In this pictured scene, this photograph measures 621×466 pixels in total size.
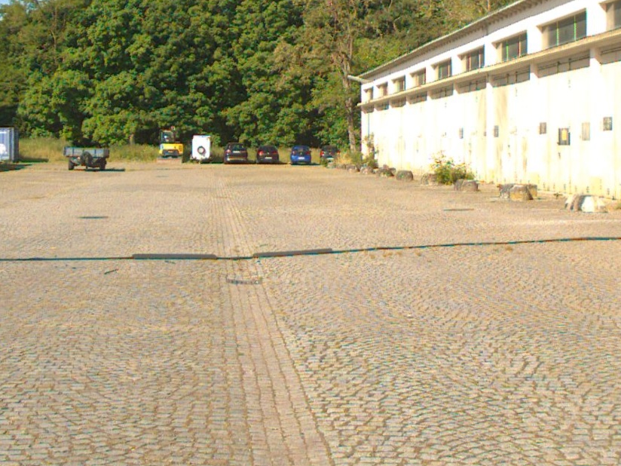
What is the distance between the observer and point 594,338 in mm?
9633

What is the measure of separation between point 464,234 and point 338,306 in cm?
792

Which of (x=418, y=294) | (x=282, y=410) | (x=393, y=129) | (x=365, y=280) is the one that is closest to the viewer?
(x=282, y=410)

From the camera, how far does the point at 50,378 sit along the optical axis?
824 cm

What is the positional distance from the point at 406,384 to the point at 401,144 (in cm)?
5693

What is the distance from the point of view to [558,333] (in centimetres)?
987

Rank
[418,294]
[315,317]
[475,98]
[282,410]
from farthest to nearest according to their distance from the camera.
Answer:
1. [475,98]
2. [418,294]
3. [315,317]
4. [282,410]

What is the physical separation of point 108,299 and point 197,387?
4666 mm

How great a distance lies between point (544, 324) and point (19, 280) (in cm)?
676

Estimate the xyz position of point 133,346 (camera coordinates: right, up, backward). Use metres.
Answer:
(-1.38, -0.84, -9.52)

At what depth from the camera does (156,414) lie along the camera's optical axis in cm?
719

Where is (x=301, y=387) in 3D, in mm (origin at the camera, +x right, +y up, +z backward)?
(-58, -971, -8131)

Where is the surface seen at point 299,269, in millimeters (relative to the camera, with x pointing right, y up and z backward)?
(-146, -451, -15783)

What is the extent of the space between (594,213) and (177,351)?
16.1 m

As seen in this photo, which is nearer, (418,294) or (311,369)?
(311,369)

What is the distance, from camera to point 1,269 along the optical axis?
1536 cm

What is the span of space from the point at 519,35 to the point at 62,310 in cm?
3036

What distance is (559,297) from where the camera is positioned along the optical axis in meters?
12.1

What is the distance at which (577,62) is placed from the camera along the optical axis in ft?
110

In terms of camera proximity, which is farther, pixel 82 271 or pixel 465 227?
pixel 465 227

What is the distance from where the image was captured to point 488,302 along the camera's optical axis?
11.9 meters

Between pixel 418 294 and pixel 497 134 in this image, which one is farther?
pixel 497 134

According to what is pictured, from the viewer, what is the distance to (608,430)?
6660mm
